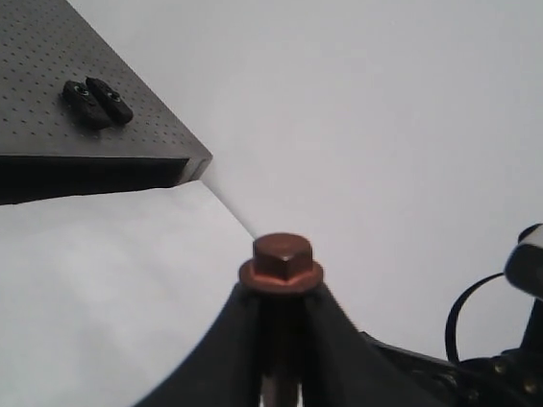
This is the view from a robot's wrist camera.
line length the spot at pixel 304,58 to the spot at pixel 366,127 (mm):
150
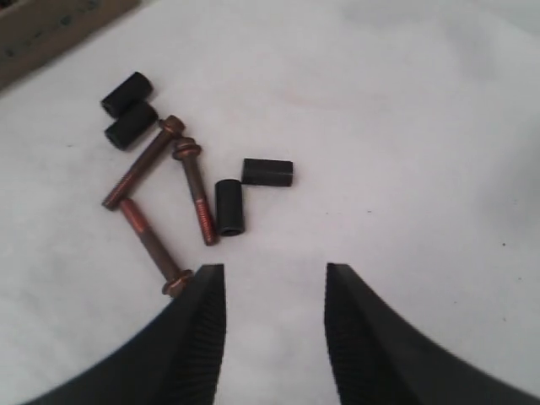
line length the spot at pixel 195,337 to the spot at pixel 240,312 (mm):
176
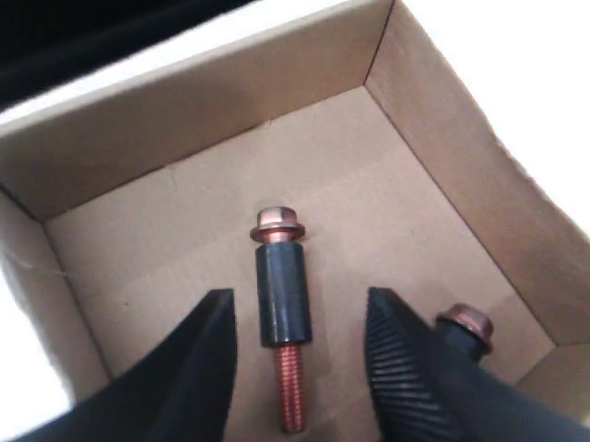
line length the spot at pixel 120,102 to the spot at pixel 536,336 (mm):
181
